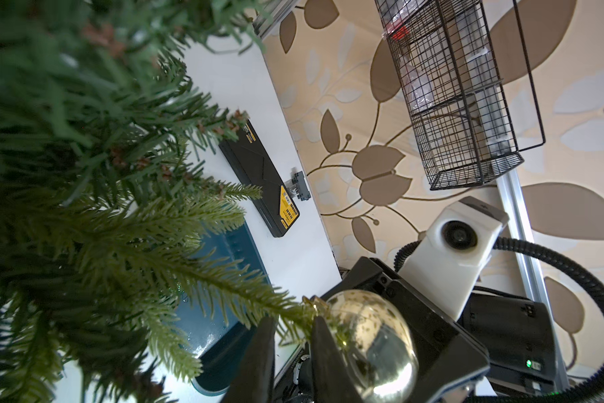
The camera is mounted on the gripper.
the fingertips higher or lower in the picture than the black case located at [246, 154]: Lower
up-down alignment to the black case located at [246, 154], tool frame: Down 4.3 centimeters
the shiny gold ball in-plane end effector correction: Right 4.1 centimeters / down 2.4 centimeters
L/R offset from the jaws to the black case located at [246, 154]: Left 9.9 centimeters
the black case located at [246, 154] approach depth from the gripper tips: 39.7 centimeters
